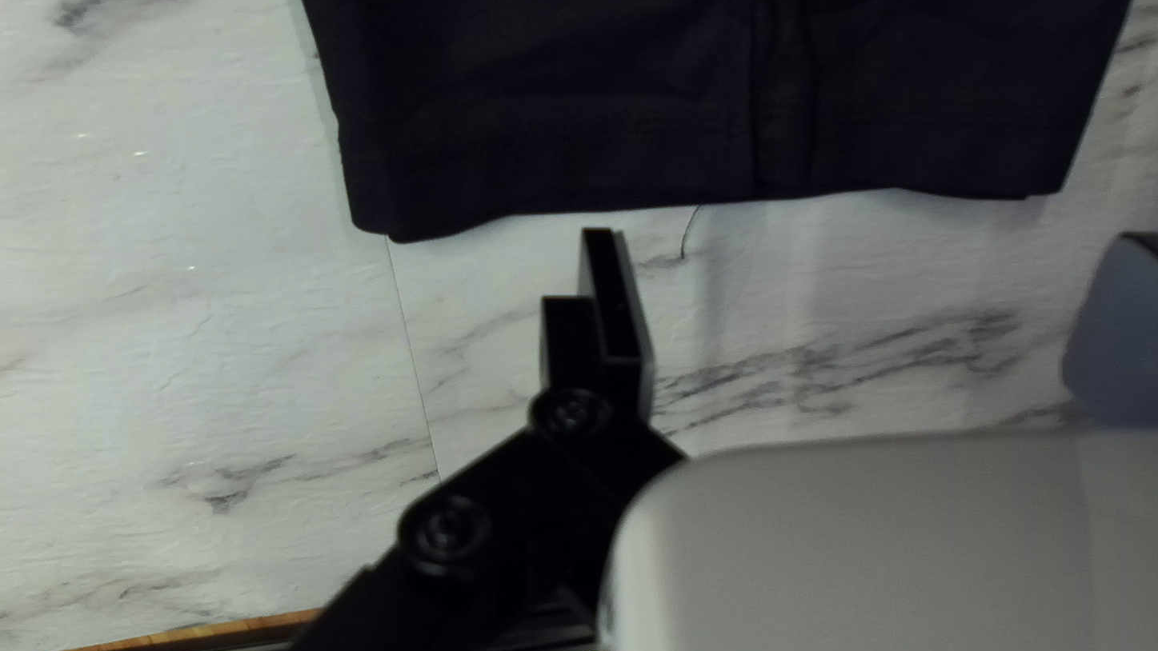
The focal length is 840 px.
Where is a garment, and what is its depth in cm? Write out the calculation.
Pixel: (661, 7)
Opposite edges: (311, 26), (1120, 26)
Size in pixels = 1120 − 311 = 809 px
Physical size ≈ 20.6 cm
Distance = focal length × physical size ÷ size in pixels = 840 × 20.6 ÷ 809 = 21.4 cm
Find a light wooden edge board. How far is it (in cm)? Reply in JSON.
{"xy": [271, 628], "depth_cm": 34.2}
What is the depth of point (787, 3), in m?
0.212
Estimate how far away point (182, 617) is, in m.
0.334
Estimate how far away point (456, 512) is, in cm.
9.6
